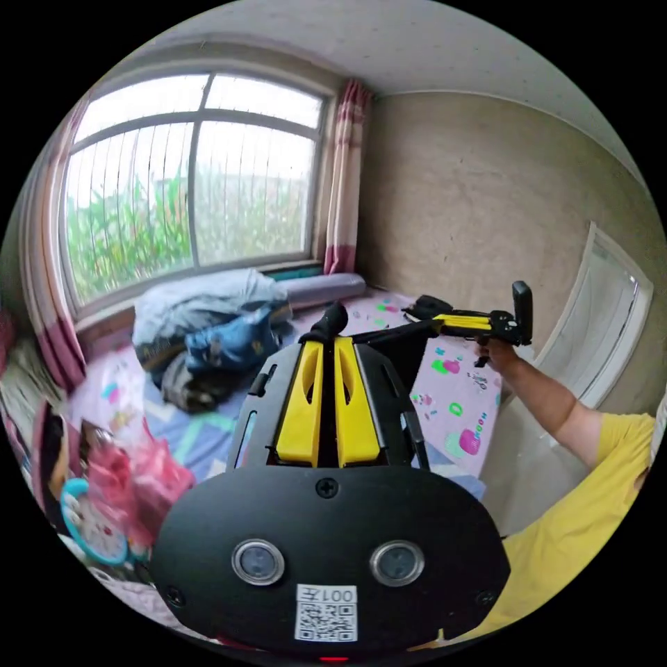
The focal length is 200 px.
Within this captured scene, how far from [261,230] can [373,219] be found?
1363 mm

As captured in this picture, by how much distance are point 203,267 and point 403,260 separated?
7.000 feet

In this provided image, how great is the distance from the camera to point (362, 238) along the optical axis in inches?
94.11

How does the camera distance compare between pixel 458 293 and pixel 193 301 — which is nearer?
pixel 193 301

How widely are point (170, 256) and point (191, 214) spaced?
1.310 feet

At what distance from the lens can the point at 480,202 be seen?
130.5cm

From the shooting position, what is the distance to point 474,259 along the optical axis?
1593mm

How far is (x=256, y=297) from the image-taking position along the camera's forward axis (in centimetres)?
119.0

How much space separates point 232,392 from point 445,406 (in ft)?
3.662

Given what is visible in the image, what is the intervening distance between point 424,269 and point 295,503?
7.774 feet

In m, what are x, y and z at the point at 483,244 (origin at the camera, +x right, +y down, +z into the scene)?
(1.443, -0.927, 1.464)

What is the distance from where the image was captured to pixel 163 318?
31.76 inches

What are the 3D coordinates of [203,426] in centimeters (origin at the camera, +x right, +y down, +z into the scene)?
(-51.1, 33.1, 59.8)

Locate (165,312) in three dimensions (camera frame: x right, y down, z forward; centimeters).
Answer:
(-97.6, -15.3, 84.2)

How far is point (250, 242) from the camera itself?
5.653 feet

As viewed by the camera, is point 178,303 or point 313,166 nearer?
point 178,303

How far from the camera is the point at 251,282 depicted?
1305mm

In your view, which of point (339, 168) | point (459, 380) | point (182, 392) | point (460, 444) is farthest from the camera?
point (339, 168)

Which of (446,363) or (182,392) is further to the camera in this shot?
(446,363)

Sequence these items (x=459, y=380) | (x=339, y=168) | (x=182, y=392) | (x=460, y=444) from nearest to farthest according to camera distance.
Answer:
(x=182, y=392) → (x=460, y=444) → (x=459, y=380) → (x=339, y=168)

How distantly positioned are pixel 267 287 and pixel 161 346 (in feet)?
2.570

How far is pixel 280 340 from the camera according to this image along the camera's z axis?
1.091 meters

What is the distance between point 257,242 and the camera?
1785 millimetres
